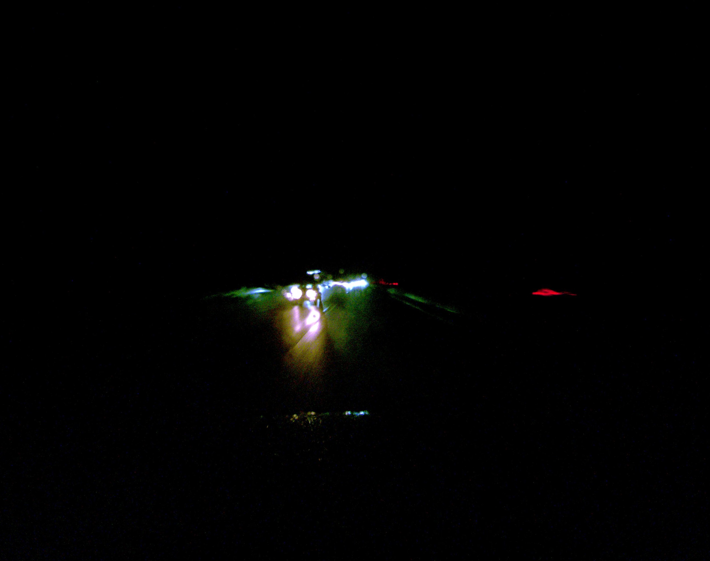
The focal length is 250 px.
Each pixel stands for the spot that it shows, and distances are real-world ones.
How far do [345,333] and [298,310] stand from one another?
23.4 ft

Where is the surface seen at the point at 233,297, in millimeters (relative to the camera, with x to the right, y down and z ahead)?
(-12445, 1452, 25194)

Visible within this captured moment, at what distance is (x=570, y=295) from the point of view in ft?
62.8

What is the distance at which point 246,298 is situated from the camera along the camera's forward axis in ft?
91.0

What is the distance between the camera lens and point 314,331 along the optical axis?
847 centimetres

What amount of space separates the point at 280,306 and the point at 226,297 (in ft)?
45.2

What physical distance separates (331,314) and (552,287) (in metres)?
47.2

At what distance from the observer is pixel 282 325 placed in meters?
9.81

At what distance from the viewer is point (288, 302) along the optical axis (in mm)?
20361

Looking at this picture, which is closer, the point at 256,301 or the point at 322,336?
the point at 322,336

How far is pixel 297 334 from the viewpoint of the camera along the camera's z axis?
801 cm

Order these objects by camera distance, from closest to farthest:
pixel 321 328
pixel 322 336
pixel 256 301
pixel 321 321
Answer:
pixel 322 336
pixel 321 328
pixel 321 321
pixel 256 301

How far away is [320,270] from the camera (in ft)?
142

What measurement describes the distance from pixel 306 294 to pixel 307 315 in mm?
5953

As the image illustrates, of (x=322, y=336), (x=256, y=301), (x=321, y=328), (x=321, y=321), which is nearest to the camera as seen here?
(x=322, y=336)

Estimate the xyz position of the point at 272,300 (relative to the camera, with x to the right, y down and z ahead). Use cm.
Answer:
(-806, 161, 2397)

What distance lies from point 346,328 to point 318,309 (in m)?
6.13

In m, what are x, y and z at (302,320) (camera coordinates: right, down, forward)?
(-2.41, 1.64, 11.13)

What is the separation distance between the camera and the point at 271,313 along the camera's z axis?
13.5 m

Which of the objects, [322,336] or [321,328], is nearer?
[322,336]

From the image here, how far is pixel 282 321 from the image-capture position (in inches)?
420

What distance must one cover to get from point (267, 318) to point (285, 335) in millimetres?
4404
